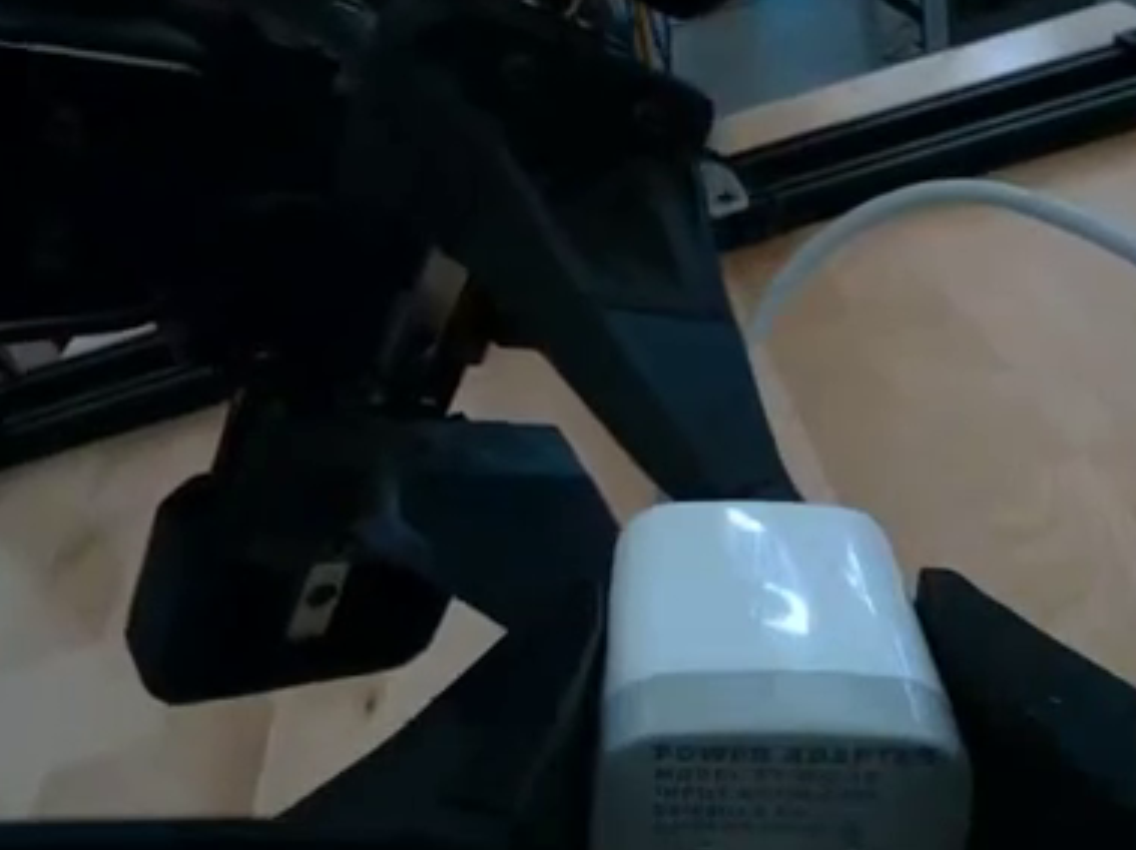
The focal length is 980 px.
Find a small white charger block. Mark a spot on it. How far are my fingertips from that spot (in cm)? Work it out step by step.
Where the fingertips would meet: pixel (755, 617), depth ≈ 10.9 cm
Small white charger block: pixel (782, 758), depth ≈ 7.5 cm
Forward = object depth - fingertip depth = 7.5 - 10.9 = -3.4 cm
Right of the fingertips ≈ -0.1 cm
Down from the fingertips ≈ 0.5 cm
Straight-line distance = √(forward² + right² + down²) = √((-3.4)² + (-0.1)² + 0.5²) = 3.4 cm
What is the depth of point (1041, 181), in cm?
49.3
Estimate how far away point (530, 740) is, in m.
0.07
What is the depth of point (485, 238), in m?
0.14
